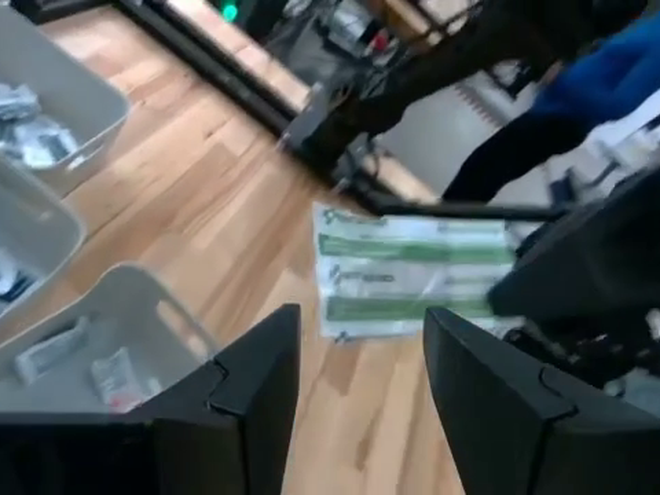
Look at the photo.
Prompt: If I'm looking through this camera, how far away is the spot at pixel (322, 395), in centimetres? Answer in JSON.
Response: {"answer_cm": 47.4}

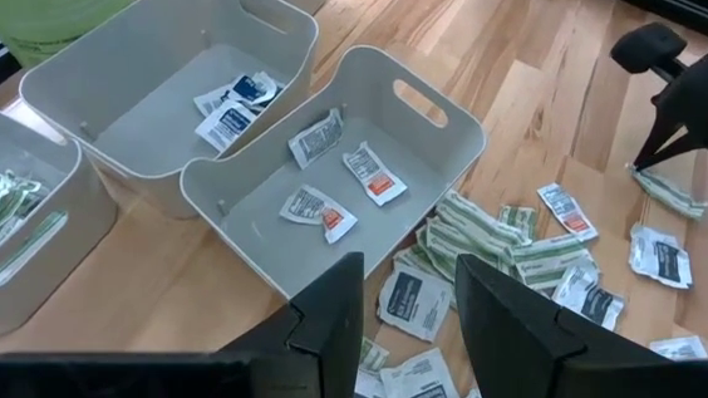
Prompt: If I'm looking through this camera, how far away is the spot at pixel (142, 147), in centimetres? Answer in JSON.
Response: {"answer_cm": 36.3}

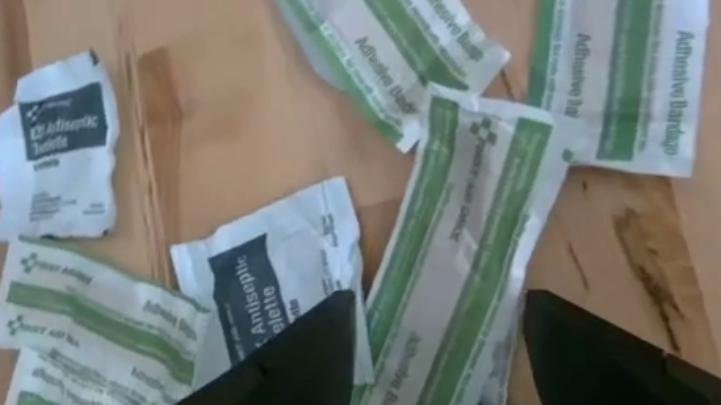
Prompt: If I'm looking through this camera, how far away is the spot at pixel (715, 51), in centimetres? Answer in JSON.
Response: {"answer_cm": 10.0}

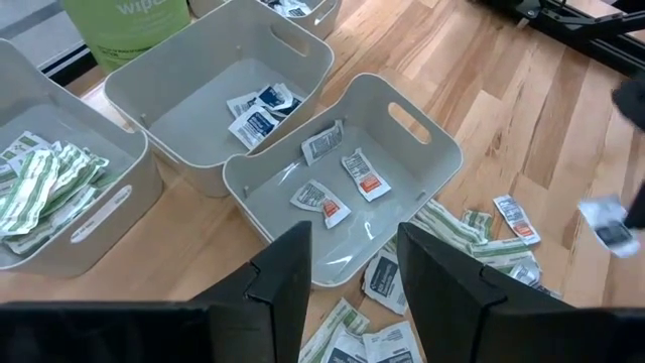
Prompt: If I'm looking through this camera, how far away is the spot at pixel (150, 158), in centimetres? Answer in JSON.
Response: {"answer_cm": 27.2}

